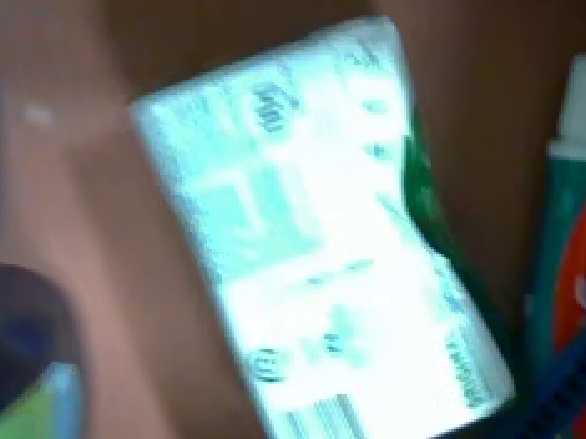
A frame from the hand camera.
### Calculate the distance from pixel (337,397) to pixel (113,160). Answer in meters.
0.078 meters

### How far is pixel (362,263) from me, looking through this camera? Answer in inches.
6.3 inches

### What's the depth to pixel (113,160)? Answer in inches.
7.8 inches

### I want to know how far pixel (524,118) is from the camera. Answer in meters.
0.191 meters

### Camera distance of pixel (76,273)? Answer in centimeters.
20.1 centimeters

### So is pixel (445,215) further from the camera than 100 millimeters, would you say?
yes

